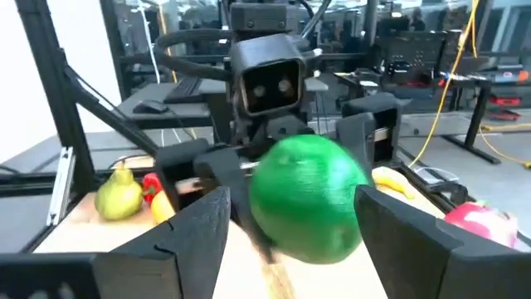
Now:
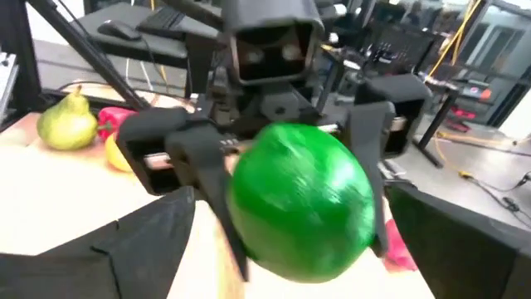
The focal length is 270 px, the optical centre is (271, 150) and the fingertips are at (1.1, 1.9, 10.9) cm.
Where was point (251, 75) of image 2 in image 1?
[257, 108]
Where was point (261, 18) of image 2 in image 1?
[259, 61]
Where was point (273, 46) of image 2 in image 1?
[271, 82]
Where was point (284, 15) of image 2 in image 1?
[275, 58]
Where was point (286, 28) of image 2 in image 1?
[278, 66]
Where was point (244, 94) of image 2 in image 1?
[252, 123]
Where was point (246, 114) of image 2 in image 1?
[255, 139]
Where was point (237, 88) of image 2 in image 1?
[246, 119]
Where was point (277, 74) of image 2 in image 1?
[277, 105]
